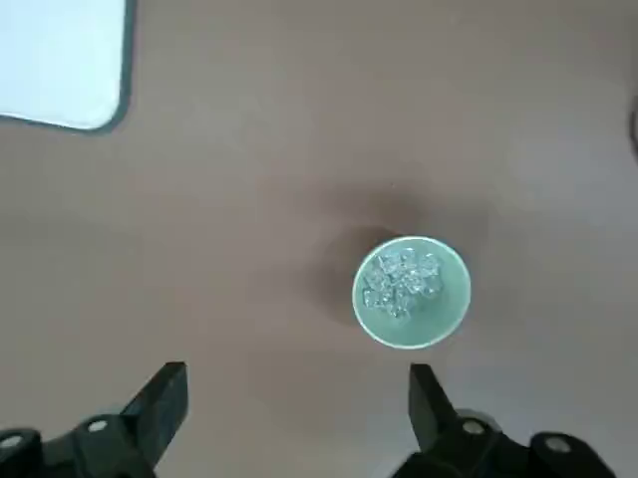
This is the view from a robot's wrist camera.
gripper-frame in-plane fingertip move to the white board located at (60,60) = left 25.5 centimetres / up 20.4 centimetres
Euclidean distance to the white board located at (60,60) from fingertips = 41.0 centimetres
